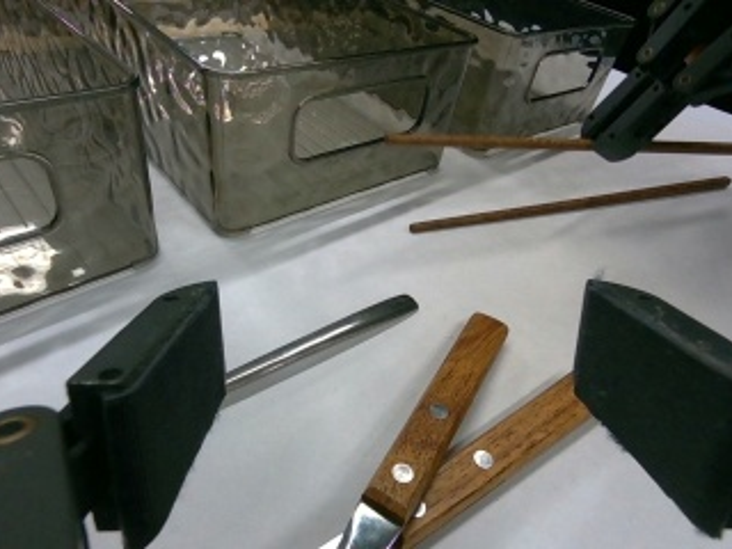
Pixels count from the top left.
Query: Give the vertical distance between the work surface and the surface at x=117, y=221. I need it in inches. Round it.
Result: It's 1 inch up.
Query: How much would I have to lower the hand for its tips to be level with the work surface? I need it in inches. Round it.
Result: I'd estimate 3 inches.
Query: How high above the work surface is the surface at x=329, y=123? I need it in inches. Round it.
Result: It's 2 inches up.
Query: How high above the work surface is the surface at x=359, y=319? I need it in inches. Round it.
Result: Its height is 0 inches.
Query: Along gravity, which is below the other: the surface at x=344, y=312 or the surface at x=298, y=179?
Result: The surface at x=344, y=312 is lower.
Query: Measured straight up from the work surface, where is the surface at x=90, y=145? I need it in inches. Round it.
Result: Its height is 2 inches.
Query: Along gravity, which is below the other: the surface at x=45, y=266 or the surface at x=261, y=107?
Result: The surface at x=45, y=266 is lower.
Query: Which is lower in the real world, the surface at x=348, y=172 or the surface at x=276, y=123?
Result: It's the surface at x=348, y=172.
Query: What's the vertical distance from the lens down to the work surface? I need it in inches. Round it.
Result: The camera is at 6 inches.
